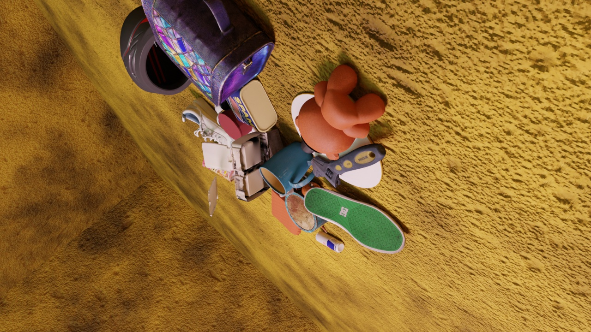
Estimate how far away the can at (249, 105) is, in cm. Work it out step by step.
Opposite edges: (241, 88), (268, 130)
Physical span: about 11.1 cm
Span in the image = sqrt((268 - 241)^2 + (130 - 88)^2) = 50 px
Focal length: about 420 px
Distance from the camera = focal length * physical span / span in the image = 420 * 11.1 / 50 = 93.2 cm
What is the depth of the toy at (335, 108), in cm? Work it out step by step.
Opposite edges: (313, 150), (374, 93)
Physical span: about 13.2 cm
Span in the image = sqrt((374 - 313)^2 + (150 - 93)^2) = 83 px
Distance from the camera = focal length * physical span / span in the image = 420 * 13.2 / 83 = 66.8 cm
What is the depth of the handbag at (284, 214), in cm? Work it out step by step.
Opposite edges: (272, 191), (296, 235)
Physical span: about 14.7 cm
Span in the image = sqrt((296 - 272)^2 + (235 - 191)^2) = 50 px
Distance from the camera = focal length * physical span / span in the image = 420 * 14.7 / 50 = 123.5 cm
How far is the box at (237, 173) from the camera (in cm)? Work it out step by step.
Opposite edges: (210, 142), (210, 216)
Physical span: about 16.3 cm
Span in the image = 216 - 142 = 74 px
Distance from the camera = focal length * physical span / span in the image = 420 * 16.3 / 74 = 92.5 cm
